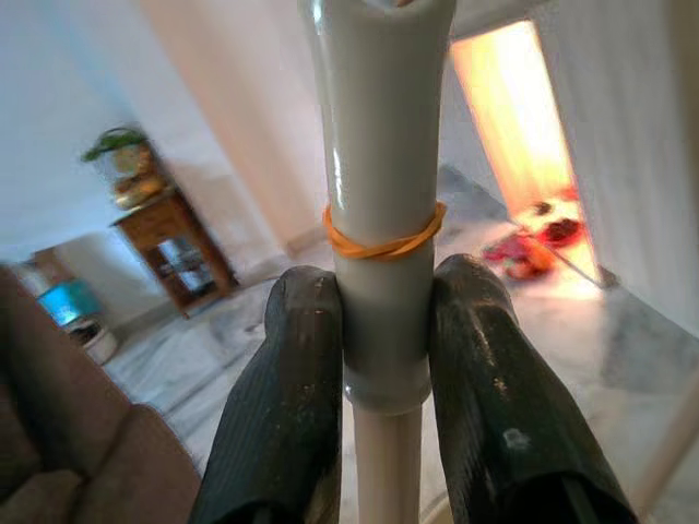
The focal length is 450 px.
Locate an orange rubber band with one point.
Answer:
[381,242]

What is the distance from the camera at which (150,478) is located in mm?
859

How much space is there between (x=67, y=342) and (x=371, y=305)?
954 millimetres

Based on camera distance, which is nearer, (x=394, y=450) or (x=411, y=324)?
(x=411, y=324)

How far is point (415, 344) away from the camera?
93 mm

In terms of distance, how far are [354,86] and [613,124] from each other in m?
1.061

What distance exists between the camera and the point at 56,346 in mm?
829

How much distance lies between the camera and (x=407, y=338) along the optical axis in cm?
9.1

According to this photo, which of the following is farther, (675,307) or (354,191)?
(675,307)

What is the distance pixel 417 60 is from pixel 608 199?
1213 mm

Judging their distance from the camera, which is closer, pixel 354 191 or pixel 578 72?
pixel 354 191

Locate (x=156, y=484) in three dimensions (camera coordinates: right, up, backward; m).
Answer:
(-0.386, -0.438, -0.865)

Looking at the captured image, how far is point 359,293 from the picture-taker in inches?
3.33

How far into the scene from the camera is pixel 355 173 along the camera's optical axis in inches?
2.91

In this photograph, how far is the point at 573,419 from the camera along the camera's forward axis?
62 millimetres

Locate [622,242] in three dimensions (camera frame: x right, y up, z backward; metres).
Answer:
(0.686, 0.046, -1.125)

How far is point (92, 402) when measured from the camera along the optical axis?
0.845 m

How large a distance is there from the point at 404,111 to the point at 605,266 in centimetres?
139.8
